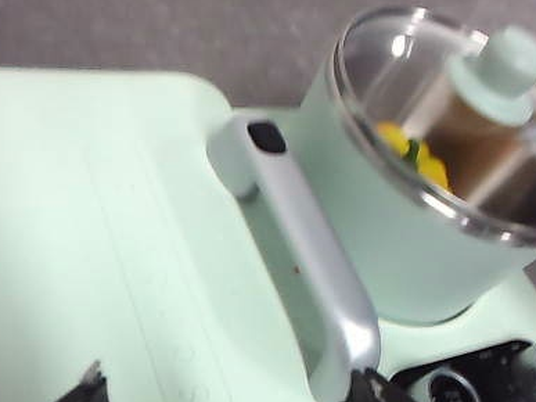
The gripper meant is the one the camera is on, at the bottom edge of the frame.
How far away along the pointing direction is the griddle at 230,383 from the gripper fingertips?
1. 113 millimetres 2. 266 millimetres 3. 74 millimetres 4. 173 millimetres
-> 1
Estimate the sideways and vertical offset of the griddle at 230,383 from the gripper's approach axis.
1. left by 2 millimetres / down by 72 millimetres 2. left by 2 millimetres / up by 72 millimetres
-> 1
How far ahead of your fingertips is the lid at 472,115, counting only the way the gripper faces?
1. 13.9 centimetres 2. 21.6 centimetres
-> 2
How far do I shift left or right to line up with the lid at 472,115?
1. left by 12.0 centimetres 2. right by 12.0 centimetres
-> 2
